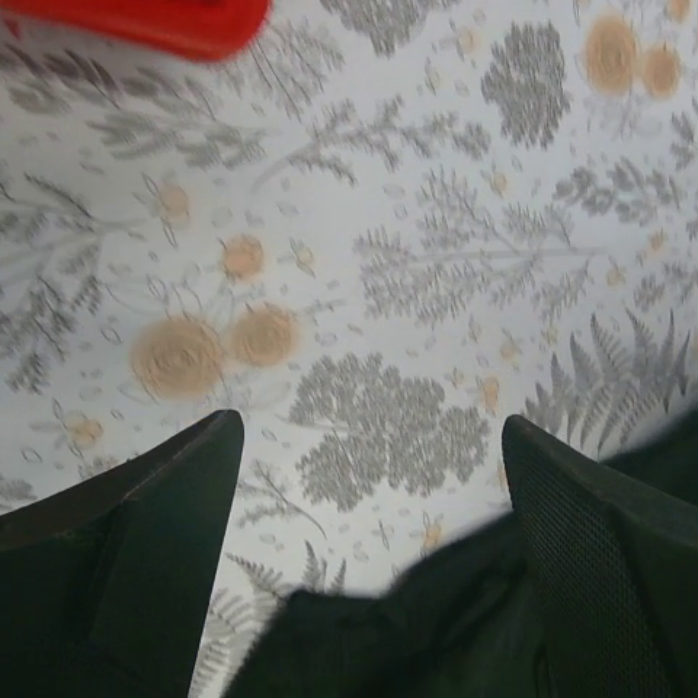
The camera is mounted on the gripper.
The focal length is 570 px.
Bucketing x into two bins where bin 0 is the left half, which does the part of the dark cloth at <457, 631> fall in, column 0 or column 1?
column 1
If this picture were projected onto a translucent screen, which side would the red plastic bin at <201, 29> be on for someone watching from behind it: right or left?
right
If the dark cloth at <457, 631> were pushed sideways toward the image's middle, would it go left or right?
left
